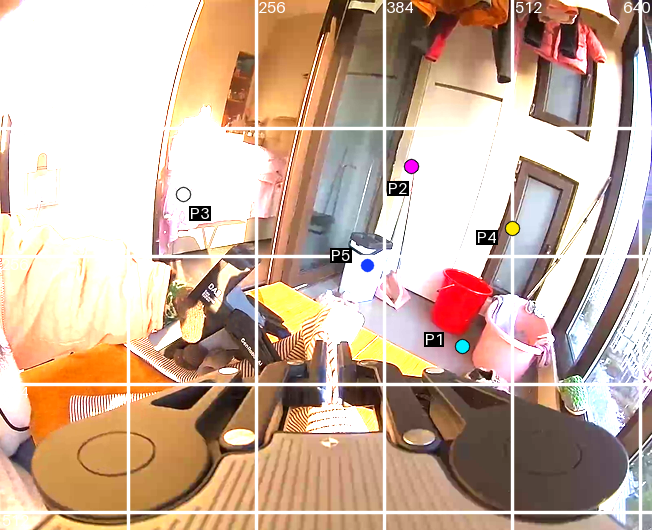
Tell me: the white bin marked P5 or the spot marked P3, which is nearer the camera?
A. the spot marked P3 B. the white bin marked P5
A.
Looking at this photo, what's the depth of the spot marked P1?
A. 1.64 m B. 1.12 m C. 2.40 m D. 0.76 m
A.
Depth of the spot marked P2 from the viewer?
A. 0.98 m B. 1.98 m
B.
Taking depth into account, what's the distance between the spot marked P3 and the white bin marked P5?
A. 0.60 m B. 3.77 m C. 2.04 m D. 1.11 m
D.
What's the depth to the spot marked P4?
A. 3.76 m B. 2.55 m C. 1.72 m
C.
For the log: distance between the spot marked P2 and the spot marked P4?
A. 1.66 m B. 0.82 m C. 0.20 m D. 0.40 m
B.
